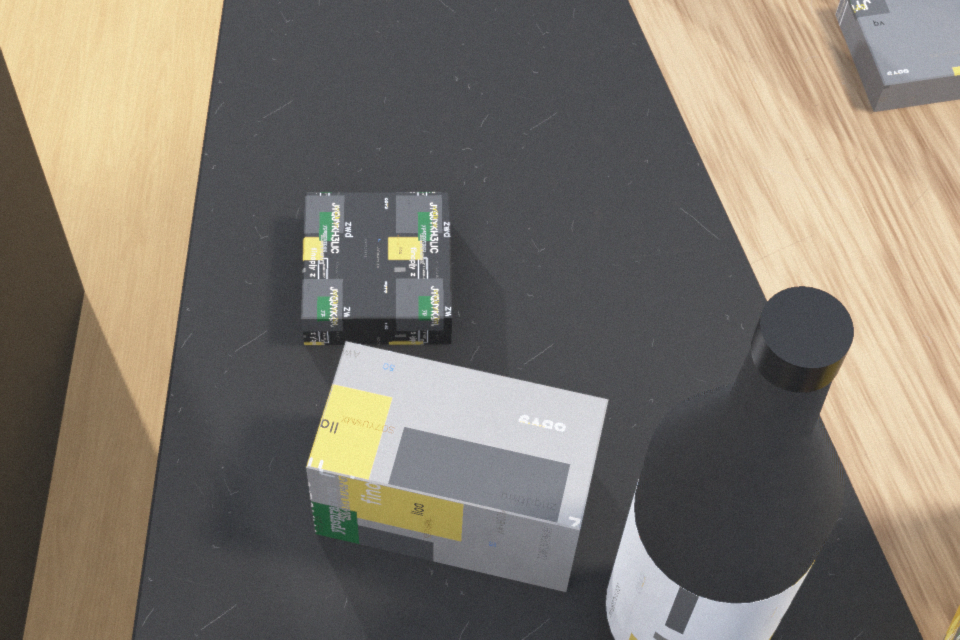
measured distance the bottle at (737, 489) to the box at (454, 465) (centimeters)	18.6
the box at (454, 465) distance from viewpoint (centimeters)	73.7
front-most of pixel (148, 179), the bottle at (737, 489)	bottle at (737, 489)
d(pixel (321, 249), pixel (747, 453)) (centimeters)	33.9
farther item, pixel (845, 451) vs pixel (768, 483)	pixel (845, 451)
